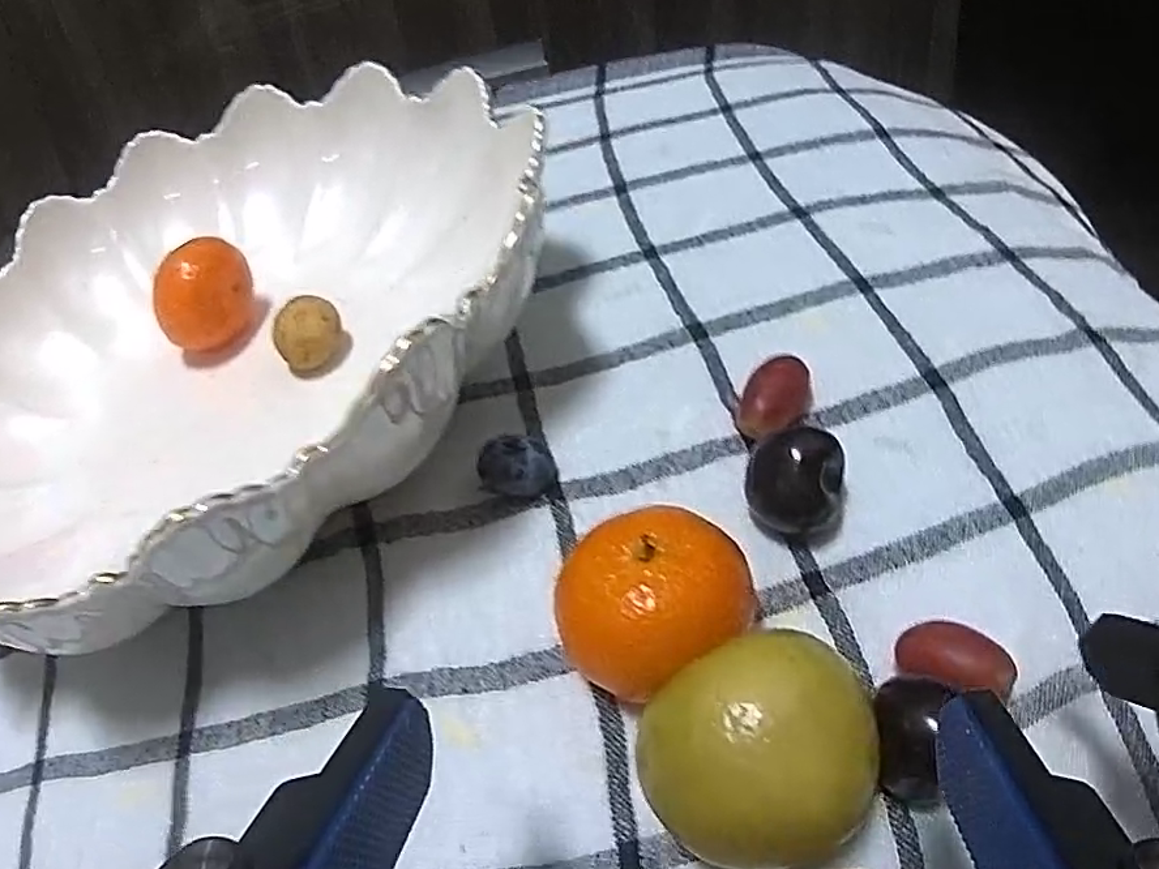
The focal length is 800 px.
If you scatter-plot the objects' pixel coordinates on matplotlib's default y-up axes without inverting them, which of the green fruit at pixel column 755, row 752 or the large orange at pixel column 653, row 587 is plotted higher?
=> the green fruit
If the image is covered over from the top downward, is the green fruit at pixel column 755, row 752 hidden before the large orange at pixel column 653, row 587?
=> no
